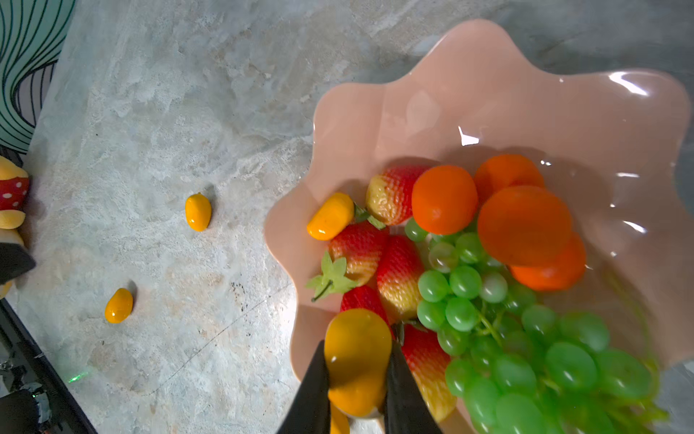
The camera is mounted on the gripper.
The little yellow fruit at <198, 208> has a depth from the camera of ten inches.
